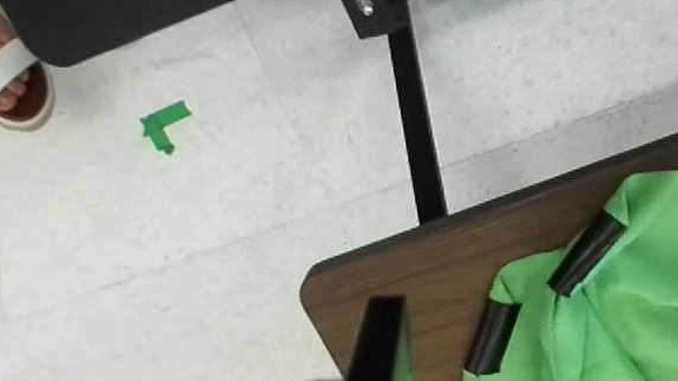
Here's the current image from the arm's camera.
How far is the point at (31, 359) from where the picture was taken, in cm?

approx. 156 cm

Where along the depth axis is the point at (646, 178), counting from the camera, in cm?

approx. 43 cm

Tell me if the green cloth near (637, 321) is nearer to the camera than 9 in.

no

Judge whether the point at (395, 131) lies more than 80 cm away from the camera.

yes

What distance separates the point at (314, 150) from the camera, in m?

approx. 1.30 m

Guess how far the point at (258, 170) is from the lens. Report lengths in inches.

approx. 52 in

